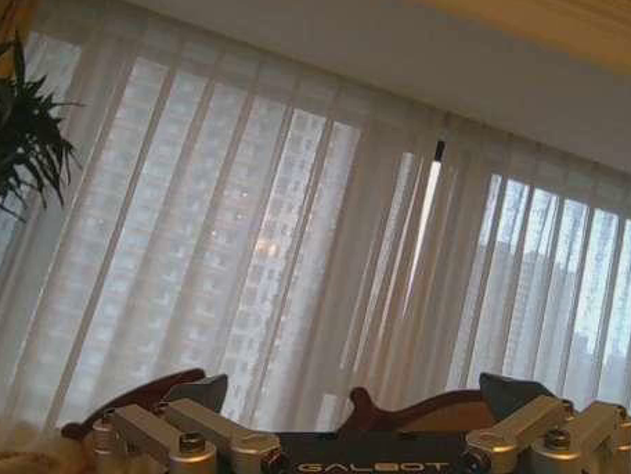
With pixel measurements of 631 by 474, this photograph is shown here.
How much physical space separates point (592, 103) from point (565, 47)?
35.4 centimetres

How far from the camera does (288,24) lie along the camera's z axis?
218.2cm

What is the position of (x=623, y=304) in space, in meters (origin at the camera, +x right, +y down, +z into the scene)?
(1.566, 0.341, 2.708)

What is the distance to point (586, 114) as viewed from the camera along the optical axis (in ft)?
7.145

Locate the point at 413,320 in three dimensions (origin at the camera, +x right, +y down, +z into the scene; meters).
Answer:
(0.458, 0.392, 2.530)

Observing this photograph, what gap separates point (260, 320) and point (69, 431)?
944 millimetres

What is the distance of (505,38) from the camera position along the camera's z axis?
185.9 centimetres

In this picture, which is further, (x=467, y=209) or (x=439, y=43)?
(x=467, y=209)

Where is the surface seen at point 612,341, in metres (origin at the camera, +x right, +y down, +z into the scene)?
(1.486, 0.522, 2.659)

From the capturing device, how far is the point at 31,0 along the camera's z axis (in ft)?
7.854

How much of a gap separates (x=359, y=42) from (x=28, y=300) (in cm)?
172.8

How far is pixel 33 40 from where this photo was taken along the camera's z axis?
2491mm

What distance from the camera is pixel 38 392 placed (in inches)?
87.56

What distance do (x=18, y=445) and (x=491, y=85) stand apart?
7.716 feet

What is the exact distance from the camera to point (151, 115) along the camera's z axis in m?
2.510

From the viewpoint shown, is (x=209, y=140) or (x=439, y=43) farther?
(x=209, y=140)

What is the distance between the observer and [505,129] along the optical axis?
8.273ft

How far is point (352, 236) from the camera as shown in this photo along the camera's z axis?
2.551 m

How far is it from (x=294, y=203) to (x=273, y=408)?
36.35 inches

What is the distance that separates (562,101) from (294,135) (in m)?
1.168
